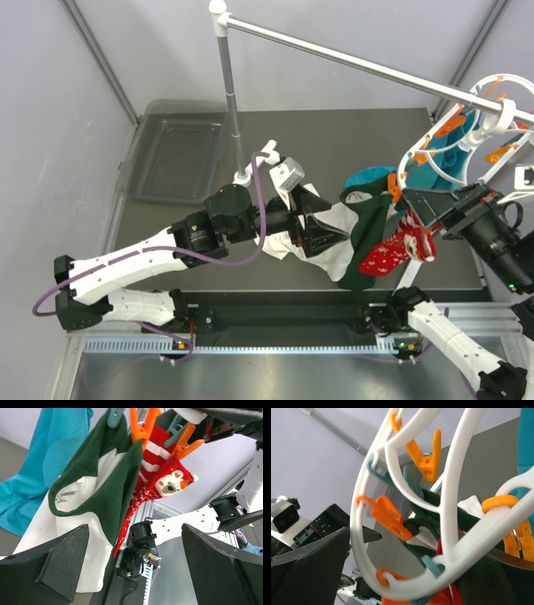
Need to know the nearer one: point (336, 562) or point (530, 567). Point (530, 567).
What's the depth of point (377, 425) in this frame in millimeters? Approx. 881 millimetres.
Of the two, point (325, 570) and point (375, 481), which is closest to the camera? Point (325, 570).
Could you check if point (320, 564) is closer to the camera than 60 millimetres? No.
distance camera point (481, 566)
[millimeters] Approx. 87 millimetres.
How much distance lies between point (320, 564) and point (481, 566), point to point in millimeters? Approx. 91 millimetres.
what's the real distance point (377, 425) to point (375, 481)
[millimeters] Approx. 398 millimetres.
